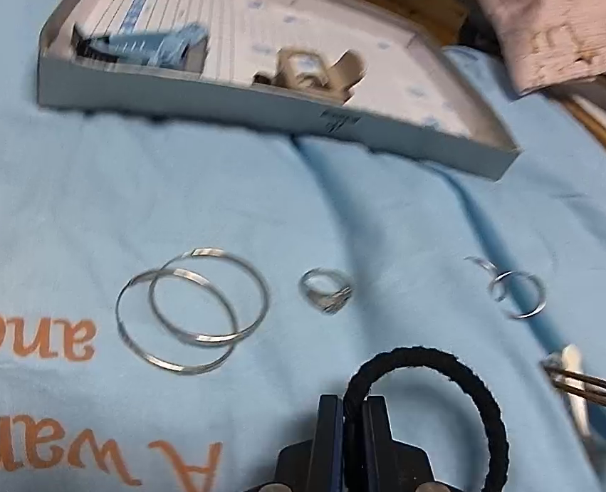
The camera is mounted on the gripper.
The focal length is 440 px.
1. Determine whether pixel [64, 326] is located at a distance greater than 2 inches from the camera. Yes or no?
Yes
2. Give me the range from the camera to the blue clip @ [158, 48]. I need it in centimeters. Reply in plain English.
The camera is separated from the blue clip @ [158, 48] by 21.8 centimeters.
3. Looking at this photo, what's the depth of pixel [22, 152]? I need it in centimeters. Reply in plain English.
The estimated depth of pixel [22, 152] from the camera is 17.7 centimeters.
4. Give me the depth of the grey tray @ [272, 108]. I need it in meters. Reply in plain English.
The estimated depth of the grey tray @ [272, 108] from the camera is 0.246 meters.
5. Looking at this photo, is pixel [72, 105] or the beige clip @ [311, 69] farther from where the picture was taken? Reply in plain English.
Comparing how far pixel [72, 105] and the beige clip @ [311, 69] are from the camera, the farther is the beige clip @ [311, 69].
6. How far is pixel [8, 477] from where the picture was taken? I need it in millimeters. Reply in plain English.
Pixel [8, 477] sits 77 millimeters from the camera.
